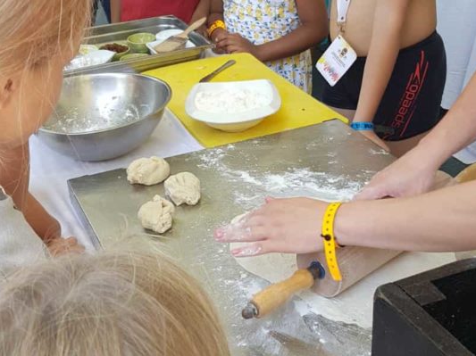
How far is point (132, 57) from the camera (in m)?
1.871
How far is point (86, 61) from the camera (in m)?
1.826
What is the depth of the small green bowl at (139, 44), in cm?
203.7
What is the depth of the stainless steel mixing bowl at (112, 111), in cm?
150.4
